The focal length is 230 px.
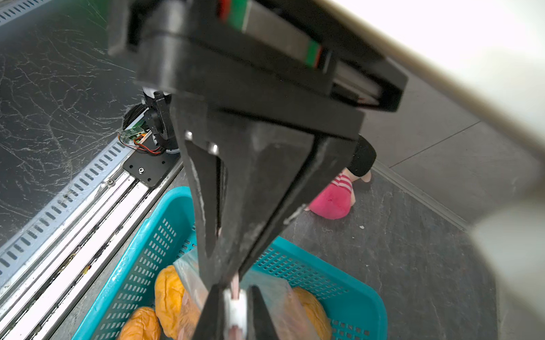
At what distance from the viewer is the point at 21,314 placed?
273mm

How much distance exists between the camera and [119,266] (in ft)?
0.82

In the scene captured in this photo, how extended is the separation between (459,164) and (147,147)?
68.5 cm

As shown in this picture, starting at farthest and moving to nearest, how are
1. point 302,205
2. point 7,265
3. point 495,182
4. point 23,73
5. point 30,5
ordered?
point 495,182 > point 30,5 > point 23,73 > point 7,265 > point 302,205

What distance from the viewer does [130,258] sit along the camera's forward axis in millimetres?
256

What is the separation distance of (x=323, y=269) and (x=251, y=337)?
298mm

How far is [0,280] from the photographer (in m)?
0.27

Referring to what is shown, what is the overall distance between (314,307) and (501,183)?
0.52 metres

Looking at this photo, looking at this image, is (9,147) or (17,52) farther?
(17,52)

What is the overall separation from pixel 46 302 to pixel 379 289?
55.7cm

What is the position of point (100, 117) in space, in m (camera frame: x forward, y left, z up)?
(0.402, 0.335, 0.096)

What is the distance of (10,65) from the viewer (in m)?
0.37

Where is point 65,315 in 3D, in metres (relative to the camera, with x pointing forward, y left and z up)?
(0.294, 0.296, -0.196)

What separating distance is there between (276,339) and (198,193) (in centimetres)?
5.5

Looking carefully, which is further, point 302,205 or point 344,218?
point 344,218

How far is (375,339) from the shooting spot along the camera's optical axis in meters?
0.33

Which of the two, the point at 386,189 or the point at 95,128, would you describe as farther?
the point at 386,189

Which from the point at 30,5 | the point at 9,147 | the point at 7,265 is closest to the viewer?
the point at 7,265

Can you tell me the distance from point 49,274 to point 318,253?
0.45 metres

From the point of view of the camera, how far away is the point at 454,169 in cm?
61.4

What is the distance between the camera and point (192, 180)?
0.308 ft

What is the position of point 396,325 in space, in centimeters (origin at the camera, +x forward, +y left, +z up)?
(46.7, -22.2, -26.5)

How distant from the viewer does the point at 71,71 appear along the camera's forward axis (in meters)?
0.41
